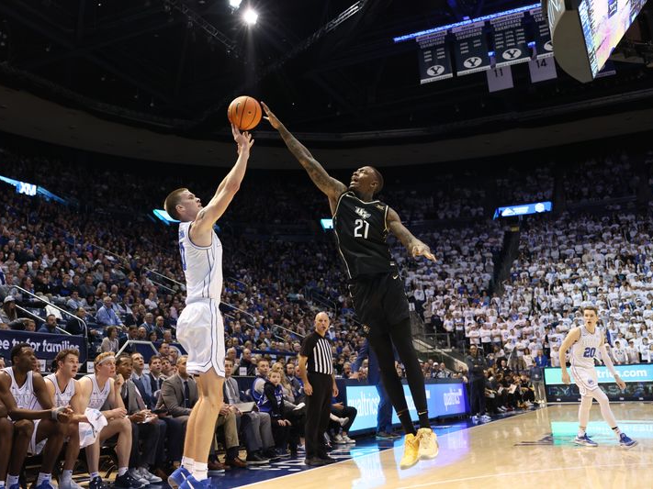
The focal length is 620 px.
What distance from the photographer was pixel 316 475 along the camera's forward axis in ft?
21.9

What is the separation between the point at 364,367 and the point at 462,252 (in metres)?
15.9

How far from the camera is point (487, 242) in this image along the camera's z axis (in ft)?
91.1

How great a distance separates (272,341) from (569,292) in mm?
11384

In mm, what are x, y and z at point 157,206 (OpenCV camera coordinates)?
(-7178, -1599, 26289)

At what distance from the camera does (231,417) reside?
8061 mm

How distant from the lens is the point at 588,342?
349 inches

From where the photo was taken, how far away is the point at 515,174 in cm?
3008

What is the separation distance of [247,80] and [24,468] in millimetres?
15394

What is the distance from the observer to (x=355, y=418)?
35.4 ft

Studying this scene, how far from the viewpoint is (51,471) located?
19.5ft

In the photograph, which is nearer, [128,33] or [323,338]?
[323,338]

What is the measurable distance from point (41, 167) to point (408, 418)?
22387 mm

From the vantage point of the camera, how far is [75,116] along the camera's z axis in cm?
2138

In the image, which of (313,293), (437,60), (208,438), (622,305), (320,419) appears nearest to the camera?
(208,438)

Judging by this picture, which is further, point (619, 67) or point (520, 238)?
point (520, 238)

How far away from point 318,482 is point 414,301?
18.8 metres

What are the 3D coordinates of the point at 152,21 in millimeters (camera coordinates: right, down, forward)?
(-4903, -6302, 17477)

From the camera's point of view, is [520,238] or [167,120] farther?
[520,238]

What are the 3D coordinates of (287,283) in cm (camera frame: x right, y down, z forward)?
(-162, 162, 2552)

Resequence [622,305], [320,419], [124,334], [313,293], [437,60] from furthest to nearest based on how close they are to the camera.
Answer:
[313,293] > [622,305] > [437,60] > [124,334] > [320,419]

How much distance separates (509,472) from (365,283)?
330 centimetres

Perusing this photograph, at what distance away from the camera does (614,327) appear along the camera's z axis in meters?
20.5
